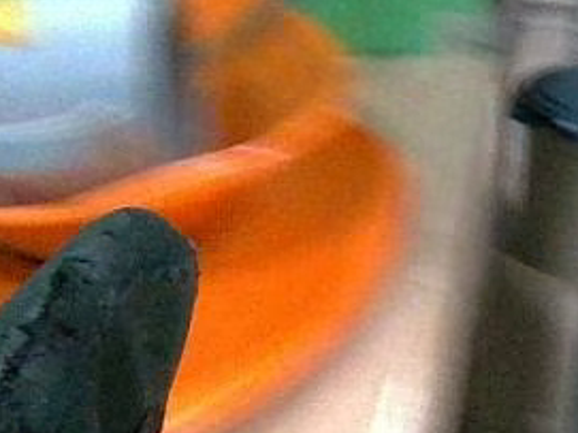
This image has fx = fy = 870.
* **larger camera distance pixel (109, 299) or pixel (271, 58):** pixel (271, 58)
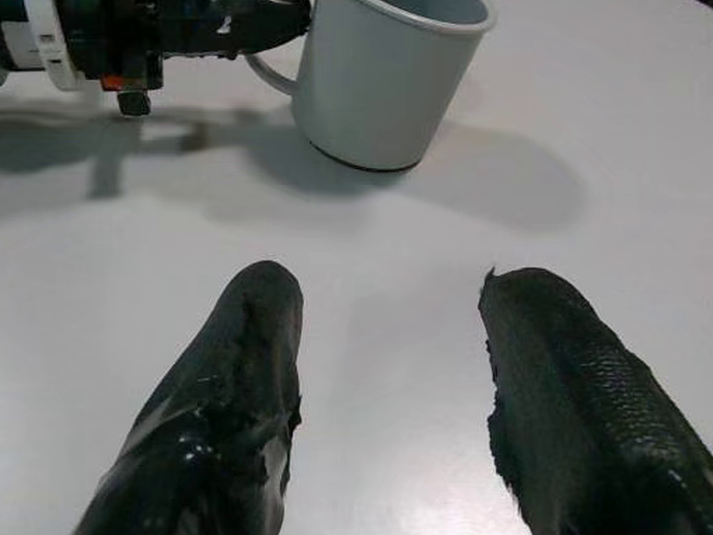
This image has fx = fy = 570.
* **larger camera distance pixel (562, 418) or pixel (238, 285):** pixel (238, 285)
